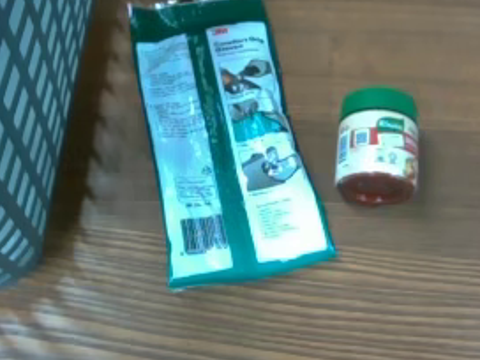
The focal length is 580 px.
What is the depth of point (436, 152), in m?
0.529
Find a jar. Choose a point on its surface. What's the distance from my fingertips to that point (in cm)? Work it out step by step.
Where the fingertips would meet: at (239, 355), depth: about 9.5 cm
Jar: at (378, 131), depth: about 46.0 cm
Ahead = object depth - fingertip depth = 46.0 - 9.5 = 36.5 cm
Right of the fingertips: about 10.8 cm
Down from the fingertips: about -5.1 cm
Straight-line distance = sqrt(ahead^2 + right^2 + down^2) = sqrt(36.5^2 + 10.8^2 + (-5.1)^2) = 38.4 cm
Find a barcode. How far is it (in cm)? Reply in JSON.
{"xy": [202, 230], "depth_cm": 47.2}
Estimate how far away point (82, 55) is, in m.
0.564
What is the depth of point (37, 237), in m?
0.427
